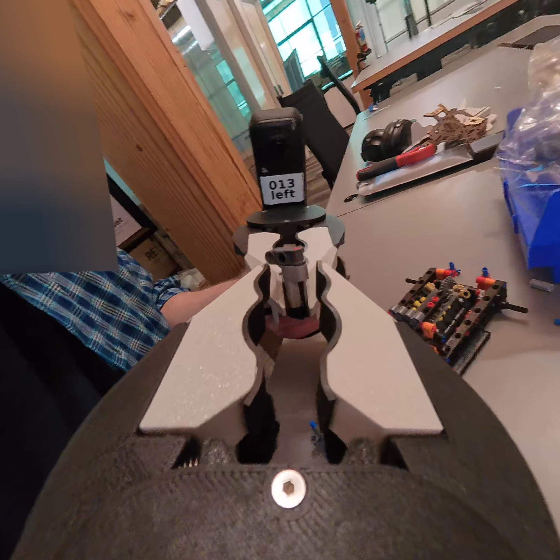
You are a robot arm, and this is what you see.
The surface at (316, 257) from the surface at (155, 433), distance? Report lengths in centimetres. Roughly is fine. 14 cm
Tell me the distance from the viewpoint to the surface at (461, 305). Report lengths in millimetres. 248 mm
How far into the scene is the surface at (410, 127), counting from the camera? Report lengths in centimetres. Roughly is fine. 67 cm
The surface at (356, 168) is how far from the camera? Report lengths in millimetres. 821 mm
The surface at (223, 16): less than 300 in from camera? yes
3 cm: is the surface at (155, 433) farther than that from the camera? yes
